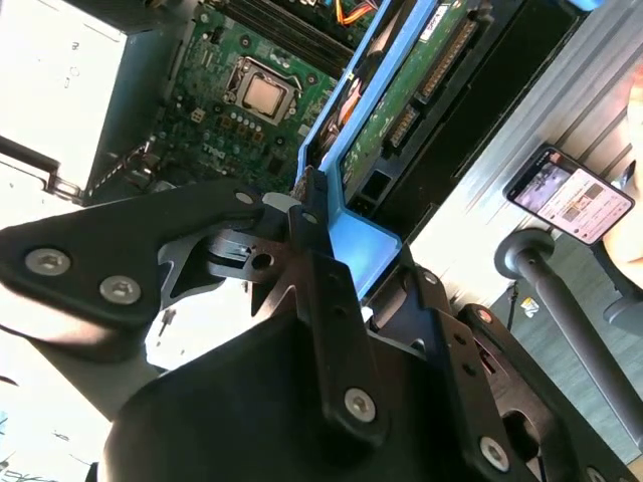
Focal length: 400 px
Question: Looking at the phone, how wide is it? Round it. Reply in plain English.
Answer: The breadth of the phone is about 0.08 m.

